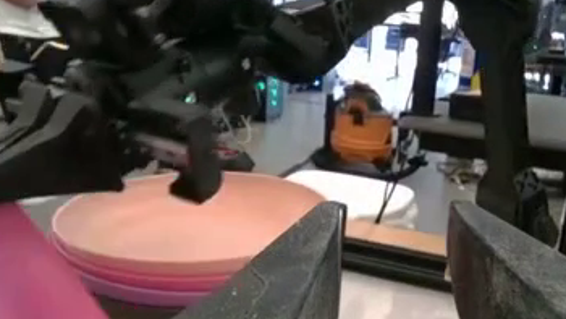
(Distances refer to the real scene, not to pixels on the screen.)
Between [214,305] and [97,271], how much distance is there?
28.2 centimetres

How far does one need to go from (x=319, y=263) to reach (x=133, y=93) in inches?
10.29

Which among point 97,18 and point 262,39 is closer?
point 97,18

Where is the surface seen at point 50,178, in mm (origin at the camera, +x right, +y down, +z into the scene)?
(-125, 10, 302)

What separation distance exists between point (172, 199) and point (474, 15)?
346 mm

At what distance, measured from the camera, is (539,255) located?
2.93 inches

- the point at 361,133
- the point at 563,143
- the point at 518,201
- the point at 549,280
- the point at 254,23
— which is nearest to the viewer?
the point at 549,280

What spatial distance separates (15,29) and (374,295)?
293.1cm

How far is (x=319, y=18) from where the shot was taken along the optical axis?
0.395 metres

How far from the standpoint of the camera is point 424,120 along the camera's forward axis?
3.368ft

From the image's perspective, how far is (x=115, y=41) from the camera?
31.1cm

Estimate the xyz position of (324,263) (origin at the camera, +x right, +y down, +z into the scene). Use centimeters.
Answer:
(0.7, 1.6, 8.1)

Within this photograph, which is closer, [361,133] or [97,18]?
[97,18]

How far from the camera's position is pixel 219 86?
36.1 cm

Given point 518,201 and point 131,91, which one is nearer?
point 131,91

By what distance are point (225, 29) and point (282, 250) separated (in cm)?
30.4

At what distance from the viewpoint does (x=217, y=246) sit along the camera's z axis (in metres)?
0.407

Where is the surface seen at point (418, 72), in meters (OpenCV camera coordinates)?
(0.277, -0.179, 1.042)

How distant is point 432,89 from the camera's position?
41.25 inches

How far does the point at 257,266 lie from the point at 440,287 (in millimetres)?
651

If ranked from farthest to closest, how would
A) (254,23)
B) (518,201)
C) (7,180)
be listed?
1. (518,201)
2. (254,23)
3. (7,180)

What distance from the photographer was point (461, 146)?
970mm

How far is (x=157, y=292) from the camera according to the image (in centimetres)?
31.8
